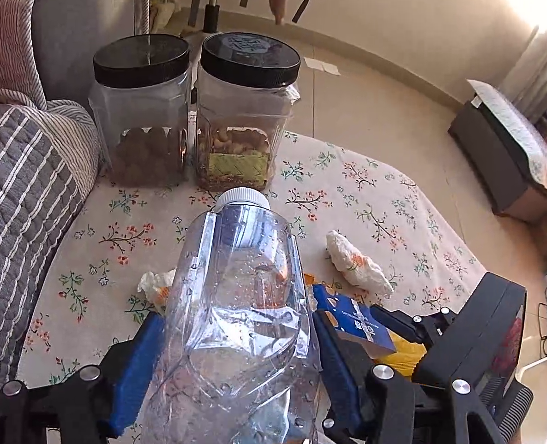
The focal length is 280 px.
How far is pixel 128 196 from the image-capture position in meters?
0.29

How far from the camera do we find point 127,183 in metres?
0.30

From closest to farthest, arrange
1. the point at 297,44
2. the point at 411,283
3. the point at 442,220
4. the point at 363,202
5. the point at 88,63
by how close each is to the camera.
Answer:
the point at 88,63
the point at 411,283
the point at 363,202
the point at 442,220
the point at 297,44

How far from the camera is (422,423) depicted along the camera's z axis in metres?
0.06

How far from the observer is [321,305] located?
0.23 m

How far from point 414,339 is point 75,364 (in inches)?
11.46

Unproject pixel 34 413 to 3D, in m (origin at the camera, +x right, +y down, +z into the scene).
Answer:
(-0.066, 0.054, 0.044)

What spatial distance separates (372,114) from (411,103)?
0.45 meters

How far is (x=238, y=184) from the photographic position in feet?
1.06

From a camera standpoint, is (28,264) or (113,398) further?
(28,264)

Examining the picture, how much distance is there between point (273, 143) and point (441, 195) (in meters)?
0.87

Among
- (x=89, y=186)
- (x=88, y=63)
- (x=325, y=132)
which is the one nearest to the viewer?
(x=88, y=63)

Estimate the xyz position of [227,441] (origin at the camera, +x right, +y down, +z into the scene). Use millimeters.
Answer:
(-12, 68, 68)

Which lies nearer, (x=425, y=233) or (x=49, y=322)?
(x=49, y=322)

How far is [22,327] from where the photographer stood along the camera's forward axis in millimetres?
176

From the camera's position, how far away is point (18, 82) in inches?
6.04

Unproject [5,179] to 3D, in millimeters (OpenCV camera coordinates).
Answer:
(-213, -42, 152)

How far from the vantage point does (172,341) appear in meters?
0.10

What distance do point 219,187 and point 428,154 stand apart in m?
1.04

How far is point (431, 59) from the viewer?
1.31 m

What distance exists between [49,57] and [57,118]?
6.3cm

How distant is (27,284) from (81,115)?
17.9cm

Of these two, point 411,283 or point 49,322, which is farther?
point 411,283
